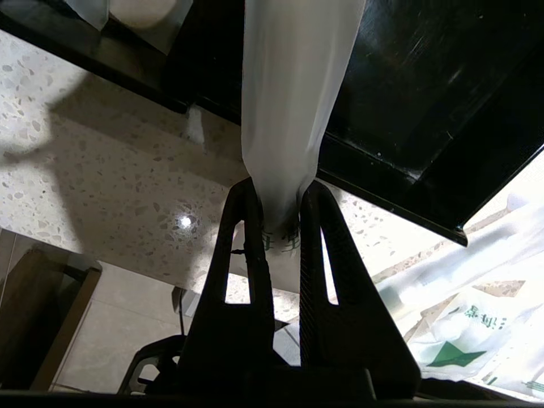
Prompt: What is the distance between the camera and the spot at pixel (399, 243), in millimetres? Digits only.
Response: 218

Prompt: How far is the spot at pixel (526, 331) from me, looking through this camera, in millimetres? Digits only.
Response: 273

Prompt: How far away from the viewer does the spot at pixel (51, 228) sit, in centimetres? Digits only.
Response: 19.4

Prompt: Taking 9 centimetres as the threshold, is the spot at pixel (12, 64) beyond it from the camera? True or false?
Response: true

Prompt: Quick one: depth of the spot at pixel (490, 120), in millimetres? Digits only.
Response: 168

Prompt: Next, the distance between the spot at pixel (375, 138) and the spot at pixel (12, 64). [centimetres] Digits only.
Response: 16.5

